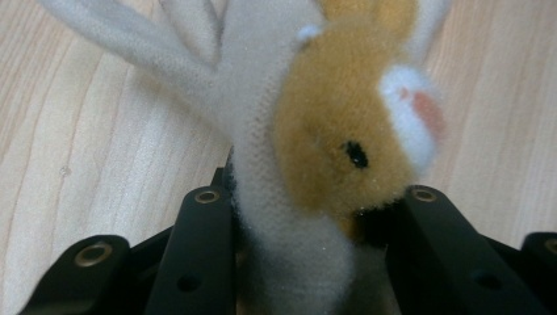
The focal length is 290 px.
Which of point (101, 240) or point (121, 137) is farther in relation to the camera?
point (121, 137)

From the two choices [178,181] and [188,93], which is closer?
[188,93]

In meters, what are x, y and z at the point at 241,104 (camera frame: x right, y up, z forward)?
(-0.010, 0.014, 0.074)

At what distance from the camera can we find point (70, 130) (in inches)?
4.64

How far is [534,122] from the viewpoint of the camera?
4.98 inches

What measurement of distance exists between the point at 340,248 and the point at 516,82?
0.12 m

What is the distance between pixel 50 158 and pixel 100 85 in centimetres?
3.6

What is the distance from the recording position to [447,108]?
0.412 ft

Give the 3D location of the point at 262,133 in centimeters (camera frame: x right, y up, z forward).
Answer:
(-0.4, 0.6, 6.9)

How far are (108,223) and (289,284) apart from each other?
0.270 feet

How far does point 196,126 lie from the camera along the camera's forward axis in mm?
120

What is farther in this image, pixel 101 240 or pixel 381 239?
pixel 381 239

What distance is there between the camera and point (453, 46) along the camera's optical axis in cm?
12.9

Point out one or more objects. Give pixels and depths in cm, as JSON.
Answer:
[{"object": "toy", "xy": [329, 151], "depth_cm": 6.7}]

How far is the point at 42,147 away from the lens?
4.59 inches

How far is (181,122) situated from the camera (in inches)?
4.72

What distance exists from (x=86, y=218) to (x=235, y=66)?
0.09m

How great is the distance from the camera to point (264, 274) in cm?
7.5
